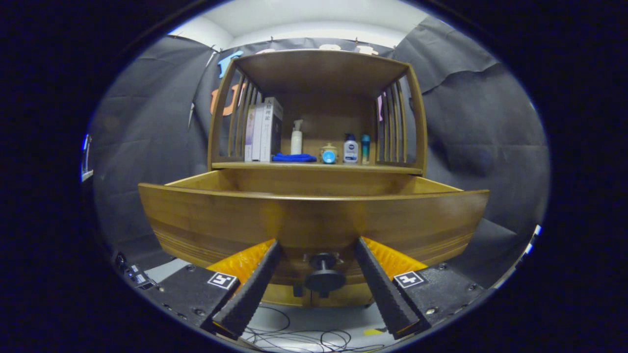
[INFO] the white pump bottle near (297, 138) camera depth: 61.9 cm.
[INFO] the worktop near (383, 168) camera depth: 34.4 cm.
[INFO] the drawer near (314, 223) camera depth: 13.7 cm.
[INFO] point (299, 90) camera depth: 58.5 cm.
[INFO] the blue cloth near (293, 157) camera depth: 54.2 cm.
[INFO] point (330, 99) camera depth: 63.6 cm.
